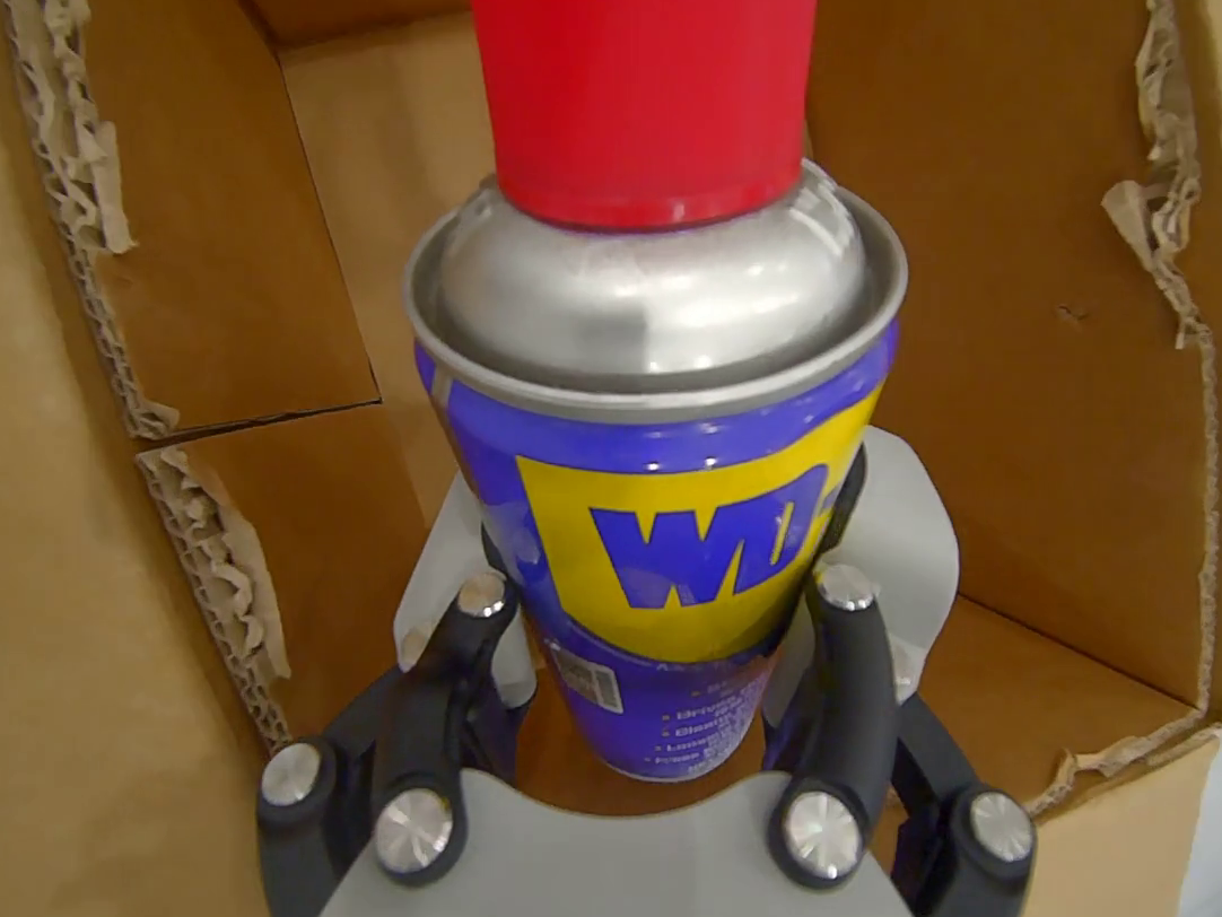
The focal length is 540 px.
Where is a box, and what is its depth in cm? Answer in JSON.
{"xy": [1108, 127], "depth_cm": 12.5}
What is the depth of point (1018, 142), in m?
0.15
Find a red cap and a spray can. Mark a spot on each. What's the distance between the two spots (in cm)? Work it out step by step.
Red cap: at (642, 23), depth ≈ 4.4 cm
Spray can: at (656, 317), depth ≈ 5.6 cm
Offset in the image plane ≈ 2.3 cm
Depth offset = 5.6 − 4.4 = 1.2 cm
Distance = √(offset in the image plane² + depth offset²) = √(2.3² + 1.2²) = 2.6 cm
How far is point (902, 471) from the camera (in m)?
0.10
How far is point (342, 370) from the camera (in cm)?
18.7
